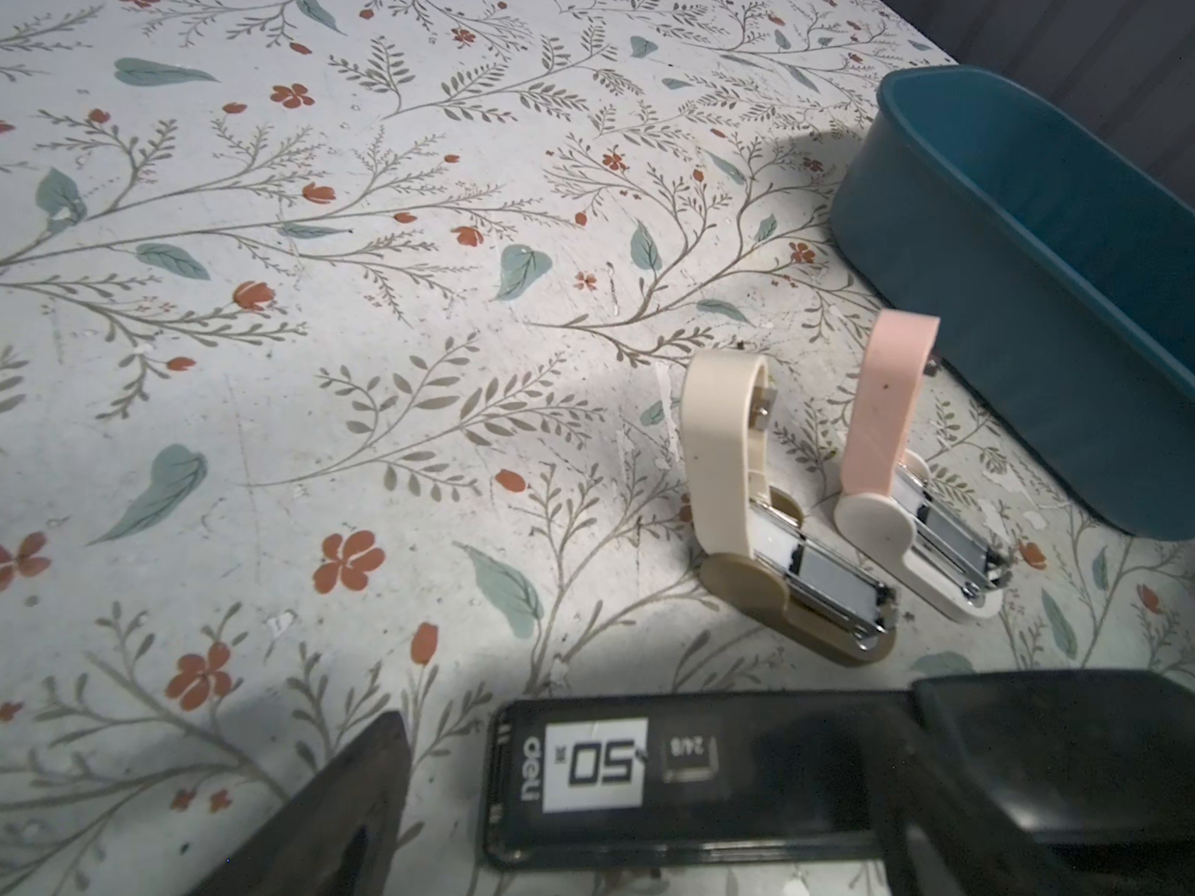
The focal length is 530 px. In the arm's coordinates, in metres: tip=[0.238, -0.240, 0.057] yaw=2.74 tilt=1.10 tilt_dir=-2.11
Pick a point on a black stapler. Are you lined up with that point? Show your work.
Black stapler: pixel (696, 784)
Going straight down, the gripper lands at: (622, 747)
Error right in the picture: about 0.014 m
Error up in the picture: about -0.006 m
Picture right, in the arm's axes = (cos(yaw), sin(yaw)) = (cos(2.74), sin(2.74)) = (-0.920, 0.391)
Picture up, in the arm's axes = (-sin(yaw), cos(yaw)) = (-0.391, -0.920)
Move = error right * picture right + error up * picture up = 0.014 * (-0.920, 0.391) + (-0.006) * (-0.391, -0.920) = (-0.011, 0.011) m
New position = tip + move = (0.238, -0.240) + (-0.011, 0.011) = (0.227, -0.229) m
Length of the move = sqrt((-0.011)^2 + 0.011^2) = 0.016 m
Lined up (within 0.02 m)? 0.016 < 0.02, so yes
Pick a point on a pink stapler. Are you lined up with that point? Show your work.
Pink stapler: pixel (891, 457)
Going straight down, the gripper lands at: (622, 747)
Error right in the picture: about 0.083 m
Error up in the picture: about 0.075 m
Picture right, in the arm's axes = (cos(yaw), sin(yaw)) = (cos(2.74), sin(2.74)) = (-0.920, 0.391)
Picture up, in the arm's axes = (-sin(yaw), cos(yaw)) = (-0.391, -0.920)
Move = error right * picture right + error up * picture up = 0.083 * (-0.920, 0.391) + 0.075 * (-0.391, -0.920) = (-0.106, -0.037) m
New position = tip + move = (0.238, -0.240) + (-0.106, -0.037) = (0.132, -0.277) m
Length of the move = sqrt((-0.106)^2 + (-0.037)^2) = 0.112 m
Lined up (within 0.02 m)? 0.112 >= 0.02, so no
